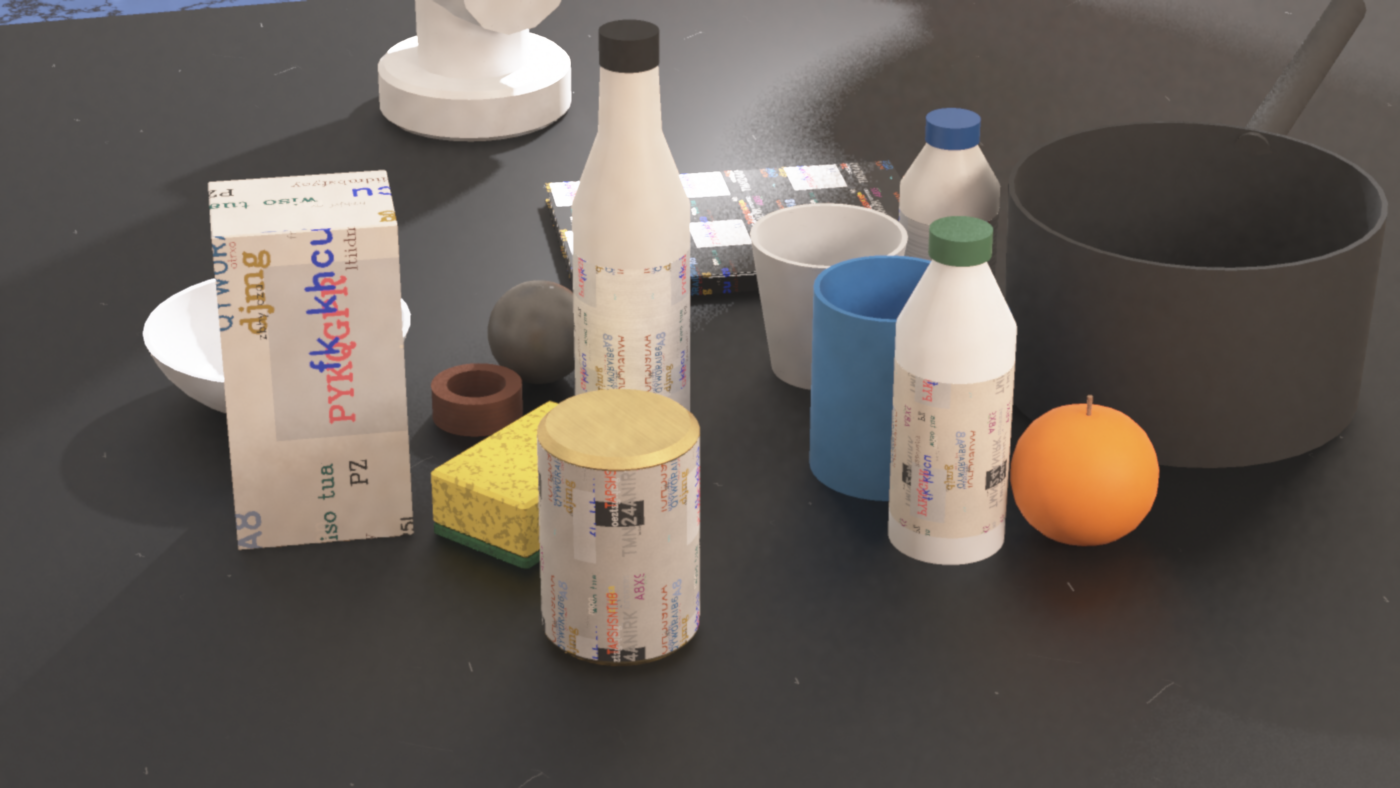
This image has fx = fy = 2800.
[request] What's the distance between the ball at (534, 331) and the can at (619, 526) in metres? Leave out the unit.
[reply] 0.3
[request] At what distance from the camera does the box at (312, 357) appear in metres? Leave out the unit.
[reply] 1.3
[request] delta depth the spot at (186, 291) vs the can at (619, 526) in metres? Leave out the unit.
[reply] 0.3
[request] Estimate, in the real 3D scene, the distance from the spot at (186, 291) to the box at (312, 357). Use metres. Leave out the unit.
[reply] 0.2
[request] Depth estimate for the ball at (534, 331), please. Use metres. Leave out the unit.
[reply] 1.5
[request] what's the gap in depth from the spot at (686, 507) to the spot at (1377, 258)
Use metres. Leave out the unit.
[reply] 0.2
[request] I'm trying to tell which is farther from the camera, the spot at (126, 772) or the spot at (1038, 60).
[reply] spot at (1038, 60)
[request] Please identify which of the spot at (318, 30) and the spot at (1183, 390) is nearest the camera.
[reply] spot at (1183, 390)
